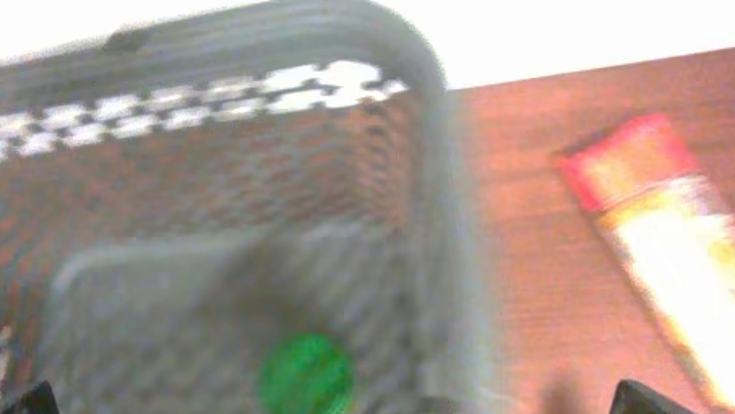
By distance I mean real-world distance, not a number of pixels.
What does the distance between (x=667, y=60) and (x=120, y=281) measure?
0.584 metres

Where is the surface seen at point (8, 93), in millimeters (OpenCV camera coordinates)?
(-212, -67, 299)

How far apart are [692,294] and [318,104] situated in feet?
1.106

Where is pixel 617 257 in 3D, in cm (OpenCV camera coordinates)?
(22.2, 4.5, 47.9)

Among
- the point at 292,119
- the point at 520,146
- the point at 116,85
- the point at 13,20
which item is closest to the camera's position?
the point at 116,85

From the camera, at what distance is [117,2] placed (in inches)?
15.91

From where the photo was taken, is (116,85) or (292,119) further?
(292,119)

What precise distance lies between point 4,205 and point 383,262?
320mm

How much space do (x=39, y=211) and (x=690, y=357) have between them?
0.549 m

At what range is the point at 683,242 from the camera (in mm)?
447

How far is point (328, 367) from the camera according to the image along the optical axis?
0.387 m

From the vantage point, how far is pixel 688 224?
452mm

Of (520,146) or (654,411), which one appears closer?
(654,411)

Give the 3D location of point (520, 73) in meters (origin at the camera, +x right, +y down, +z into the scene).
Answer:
(0.155, -0.136, 0.550)

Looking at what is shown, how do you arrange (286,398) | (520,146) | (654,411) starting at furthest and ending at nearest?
(520,146) > (286,398) > (654,411)

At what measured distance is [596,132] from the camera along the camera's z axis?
0.522 meters

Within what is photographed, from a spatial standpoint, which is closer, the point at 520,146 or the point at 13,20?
the point at 13,20

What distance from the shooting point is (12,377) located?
431mm

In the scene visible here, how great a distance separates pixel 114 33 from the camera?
282mm

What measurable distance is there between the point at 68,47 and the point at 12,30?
19.3 centimetres

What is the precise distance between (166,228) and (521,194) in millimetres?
339

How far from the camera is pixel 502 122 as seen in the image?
539 mm

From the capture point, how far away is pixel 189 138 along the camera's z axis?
14.11 inches
